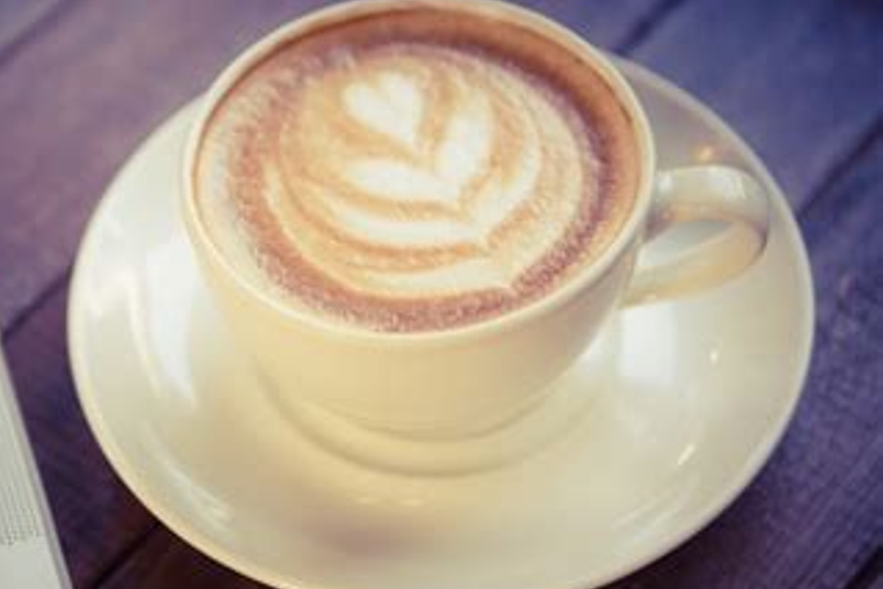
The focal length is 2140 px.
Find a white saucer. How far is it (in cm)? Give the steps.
Location: (419, 510)
Endpoints: (87, 416), (790, 416)
Apparent size = 790 - 87 = 703 px
Actual size ≈ 14.8 cm
Depth = focal length · actual size / apparent size = 2140 · 14.8 / 703 = 45.1 cm
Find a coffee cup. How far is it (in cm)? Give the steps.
Location: (438, 208)
Endpoints: (184, 203), (765, 219)
Apparent size = √((765 - 184)² + (219 - 203)²) = 581 px
Actual size ≈ 12.1 cm
Depth = focal length · actual size / apparent size = 2140 · 12.1 / 581 = 44.6 cm
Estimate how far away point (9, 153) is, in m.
0.539
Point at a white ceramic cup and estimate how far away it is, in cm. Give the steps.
Location: (505, 341)
Endpoints: (233, 330), (765, 208)
Apparent size = √((765 - 233)² + (330 - 208)²) = 546 px
Actual size ≈ 10.9 cm
Depth = focal length · actual size / apparent size = 2140 · 10.9 / 546 = 42.7 cm
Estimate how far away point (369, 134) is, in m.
0.457
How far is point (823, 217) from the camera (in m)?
0.493
